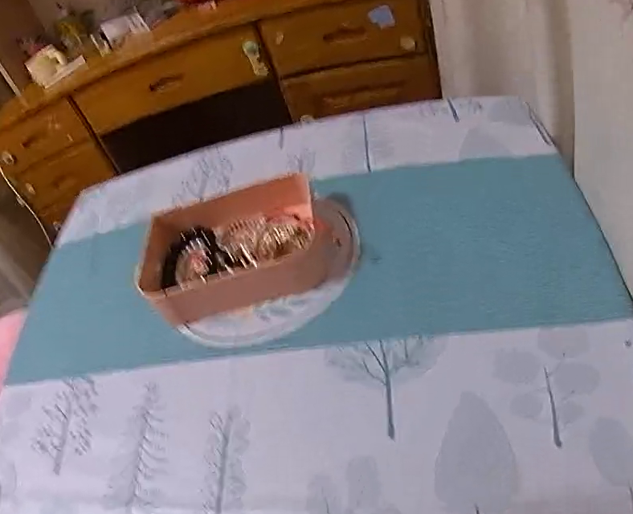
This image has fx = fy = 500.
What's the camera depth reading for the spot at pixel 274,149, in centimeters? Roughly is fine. 65
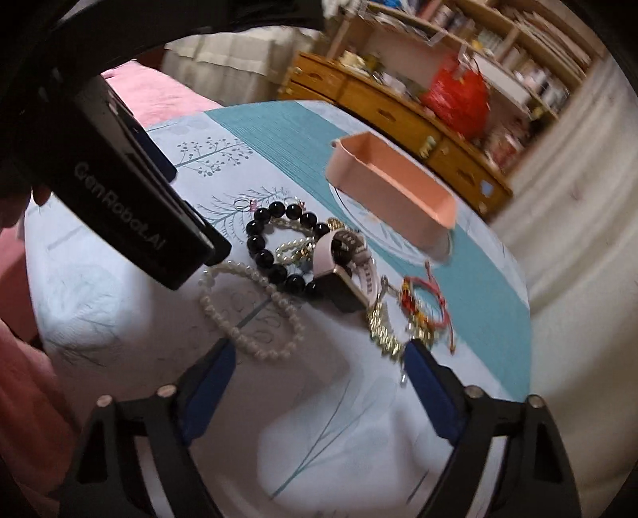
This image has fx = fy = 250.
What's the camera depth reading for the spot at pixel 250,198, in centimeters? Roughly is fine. 23
